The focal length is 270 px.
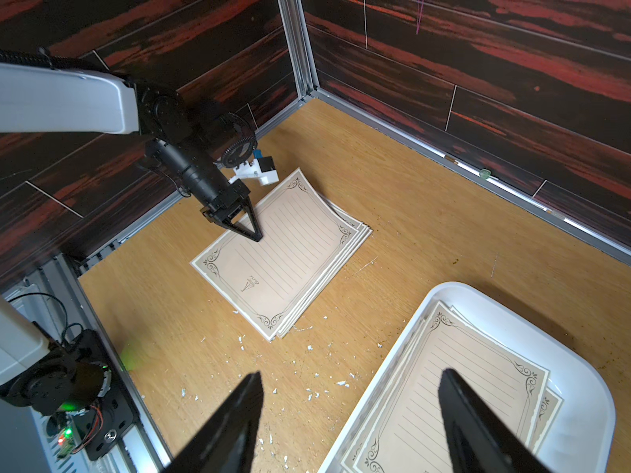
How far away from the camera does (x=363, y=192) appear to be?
585 mm

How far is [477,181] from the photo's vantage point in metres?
0.54

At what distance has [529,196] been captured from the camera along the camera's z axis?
0.50m

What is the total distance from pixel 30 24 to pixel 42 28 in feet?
0.04

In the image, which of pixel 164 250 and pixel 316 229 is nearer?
pixel 316 229

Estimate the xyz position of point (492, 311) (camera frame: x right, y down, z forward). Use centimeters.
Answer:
(26.5, 10.4, 36.9)

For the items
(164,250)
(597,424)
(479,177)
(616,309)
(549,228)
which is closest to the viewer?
(597,424)

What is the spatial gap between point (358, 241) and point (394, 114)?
33.9 cm

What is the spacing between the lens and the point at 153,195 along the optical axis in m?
0.71

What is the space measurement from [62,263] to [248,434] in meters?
0.75

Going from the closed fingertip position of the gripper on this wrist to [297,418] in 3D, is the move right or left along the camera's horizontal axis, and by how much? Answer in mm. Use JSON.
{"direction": "left", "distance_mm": 36}

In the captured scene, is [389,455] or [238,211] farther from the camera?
[238,211]

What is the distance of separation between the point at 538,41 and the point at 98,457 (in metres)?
0.86

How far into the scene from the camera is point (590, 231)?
1.461ft

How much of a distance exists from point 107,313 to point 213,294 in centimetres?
20.8

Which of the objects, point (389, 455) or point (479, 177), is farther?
point (479, 177)

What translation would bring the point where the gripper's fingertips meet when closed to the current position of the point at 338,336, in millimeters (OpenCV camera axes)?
(31, 109, 356)

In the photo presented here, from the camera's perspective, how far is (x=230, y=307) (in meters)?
0.51

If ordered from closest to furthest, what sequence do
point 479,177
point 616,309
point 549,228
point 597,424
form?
point 597,424, point 616,309, point 549,228, point 479,177

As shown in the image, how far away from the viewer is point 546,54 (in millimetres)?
347

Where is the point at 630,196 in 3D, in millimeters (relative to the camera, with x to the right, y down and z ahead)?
(511, -61, 373)

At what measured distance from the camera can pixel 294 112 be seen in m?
0.76

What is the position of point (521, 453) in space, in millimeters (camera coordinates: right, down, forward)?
(47, 46, 56)

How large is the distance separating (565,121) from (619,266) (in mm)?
260

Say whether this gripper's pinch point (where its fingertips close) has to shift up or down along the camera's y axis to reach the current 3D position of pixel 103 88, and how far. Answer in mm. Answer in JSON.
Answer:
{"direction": "up", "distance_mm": 199}

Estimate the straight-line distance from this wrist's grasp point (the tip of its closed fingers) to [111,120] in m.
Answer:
0.38

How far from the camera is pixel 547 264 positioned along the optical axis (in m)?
0.43
